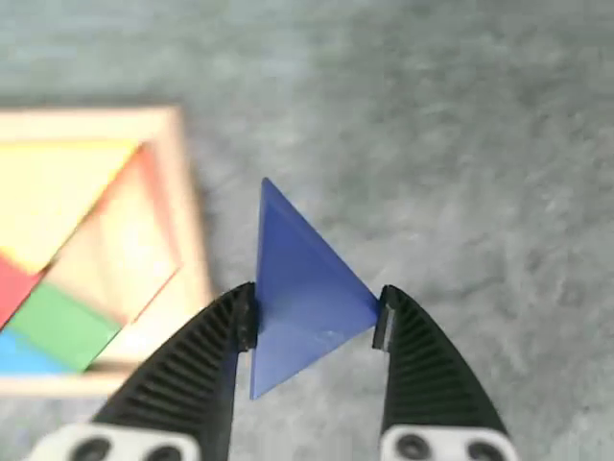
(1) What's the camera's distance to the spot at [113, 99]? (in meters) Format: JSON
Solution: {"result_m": 0.152}
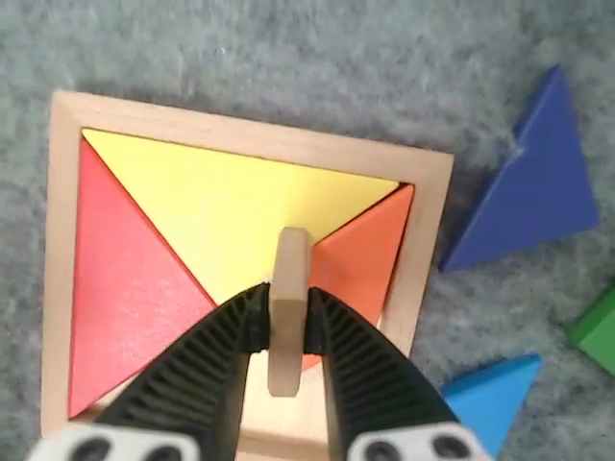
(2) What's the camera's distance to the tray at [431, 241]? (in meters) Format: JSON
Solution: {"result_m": 0.134}
